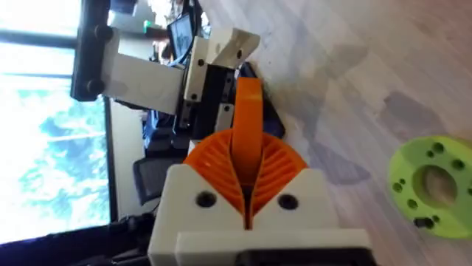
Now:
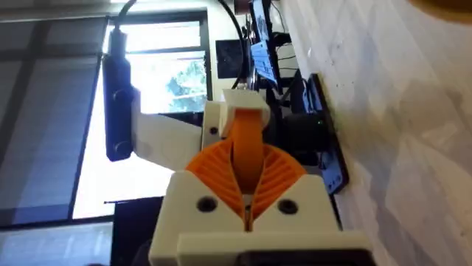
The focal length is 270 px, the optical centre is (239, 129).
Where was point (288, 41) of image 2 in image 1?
hidden
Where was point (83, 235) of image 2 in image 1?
out of view
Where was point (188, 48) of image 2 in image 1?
hidden
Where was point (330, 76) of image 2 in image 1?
[262, 57]
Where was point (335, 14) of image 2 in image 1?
[267, 10]
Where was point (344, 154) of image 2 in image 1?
[278, 115]
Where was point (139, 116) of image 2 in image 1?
[114, 50]
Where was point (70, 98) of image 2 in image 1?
out of view
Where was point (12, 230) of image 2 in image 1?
out of view
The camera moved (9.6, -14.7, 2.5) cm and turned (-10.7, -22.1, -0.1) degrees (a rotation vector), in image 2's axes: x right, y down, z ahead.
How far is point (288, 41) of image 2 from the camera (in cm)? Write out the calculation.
In image 1: hidden, so can't triangulate
Depth ~ 76.7 cm
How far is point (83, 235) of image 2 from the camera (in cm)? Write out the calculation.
In image 1: out of view, so can't triangulate
Depth ~ 155.0 cm
